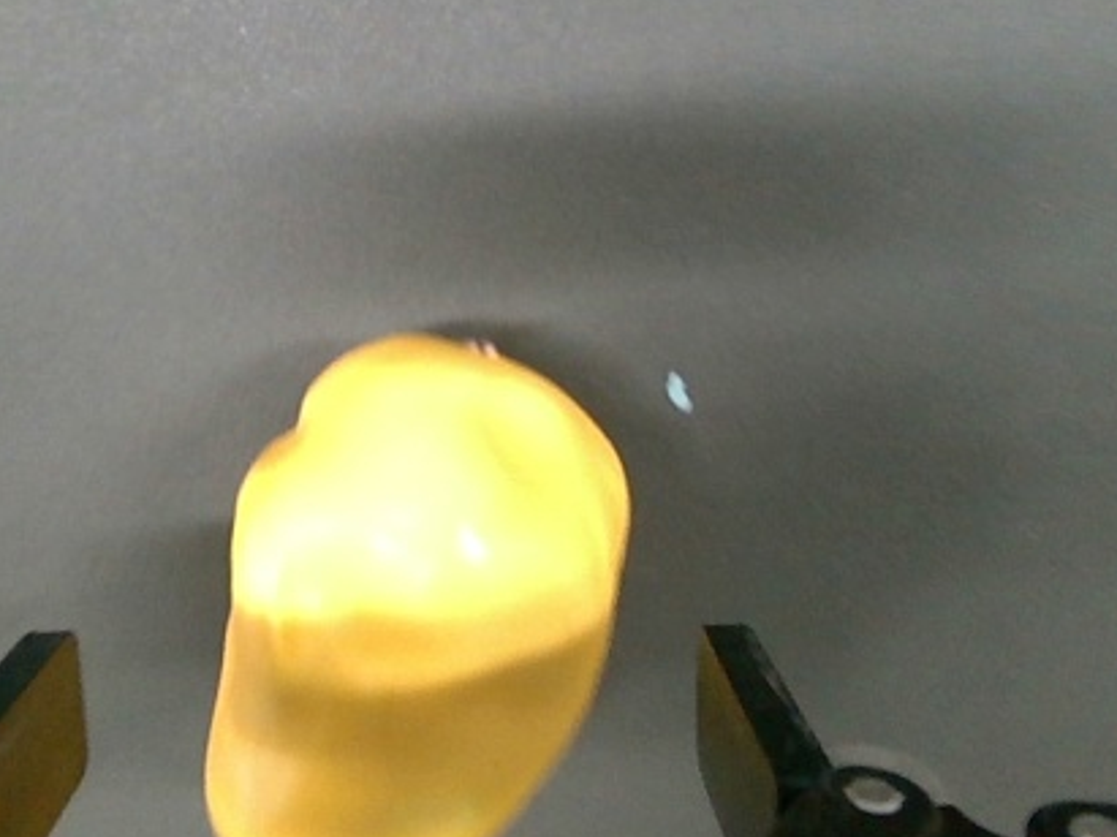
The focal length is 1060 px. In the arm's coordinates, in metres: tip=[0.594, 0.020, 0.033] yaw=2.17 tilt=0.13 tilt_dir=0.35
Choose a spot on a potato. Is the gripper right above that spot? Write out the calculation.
Potato: pixel (422, 618)
Spot straight below the gripper: (393, 697)
Offset right in the picture ≈ 0.006 m
Offset up in the picture ≈ 0.021 m
Picture right, in the arm's axes = (cos(yaw), sin(yaw)) = (cos(2.17), sin(2.17)) = (-0.564, 0.826)
Picture up, in the arm's axes = (-sin(yaw), cos(yaw)) = (-0.826, -0.564)
Move = offset right × picture right + offset up × picture up = 0.006 × (-0.564, 0.826) + 0.021 × (-0.826, -0.564) = (-0.021, -0.007) m
Target = tip + move = (0.594, 0.020) + (-0.021, -0.007) = (0.573, 0.013) m
Length of the move = √((-0.021)² + (-0.007)²) = 0.022 m
Lined up (within 0.02 m)? 0.022 ≥ 0.02, so no
